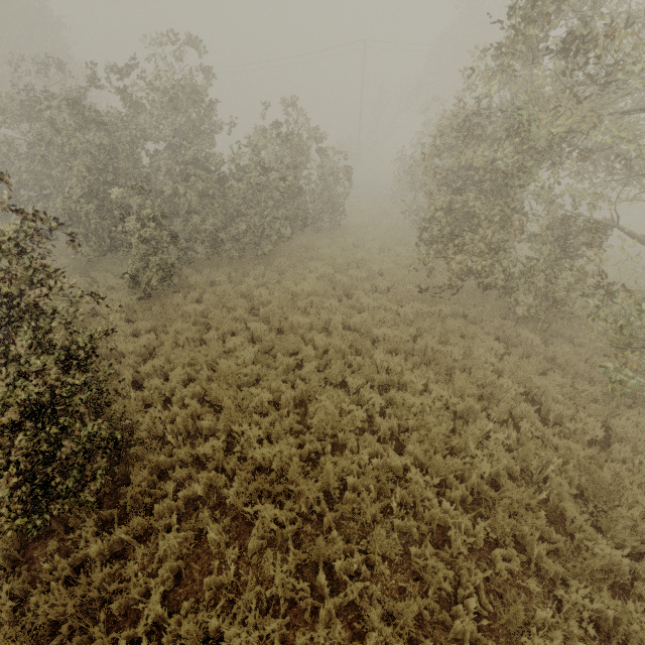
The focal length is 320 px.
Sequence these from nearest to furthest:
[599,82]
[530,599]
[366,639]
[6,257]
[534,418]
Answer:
1. [366,639]
2. [530,599]
3. [6,257]
4. [599,82]
5. [534,418]

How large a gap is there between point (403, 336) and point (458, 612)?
5.51 meters

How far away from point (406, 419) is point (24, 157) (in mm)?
17891

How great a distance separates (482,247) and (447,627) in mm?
7426

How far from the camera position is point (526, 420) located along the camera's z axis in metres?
6.36

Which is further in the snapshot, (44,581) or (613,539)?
(613,539)

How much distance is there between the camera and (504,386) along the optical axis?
262 inches

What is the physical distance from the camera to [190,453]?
19.3ft

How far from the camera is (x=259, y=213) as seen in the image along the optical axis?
12.8 m

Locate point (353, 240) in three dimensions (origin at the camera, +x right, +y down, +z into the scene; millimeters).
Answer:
(1480, -3954, 15523)

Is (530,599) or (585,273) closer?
(530,599)

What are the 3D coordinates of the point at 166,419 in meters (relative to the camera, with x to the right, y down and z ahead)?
(-2.98, 1.86, 6.17)

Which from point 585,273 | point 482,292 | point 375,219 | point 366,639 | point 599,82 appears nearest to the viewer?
point 366,639

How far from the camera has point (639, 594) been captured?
396 centimetres

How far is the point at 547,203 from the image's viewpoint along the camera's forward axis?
26.6 feet

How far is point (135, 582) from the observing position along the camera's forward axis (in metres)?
4.10

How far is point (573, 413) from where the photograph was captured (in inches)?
245

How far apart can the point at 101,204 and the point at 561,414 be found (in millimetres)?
14268

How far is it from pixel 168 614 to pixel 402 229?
58.2 feet

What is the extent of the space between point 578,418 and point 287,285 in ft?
26.9

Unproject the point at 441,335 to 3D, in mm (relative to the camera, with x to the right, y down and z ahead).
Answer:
(3220, 340, 8695)

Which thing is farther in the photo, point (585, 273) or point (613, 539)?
point (585, 273)

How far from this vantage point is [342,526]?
4.80m
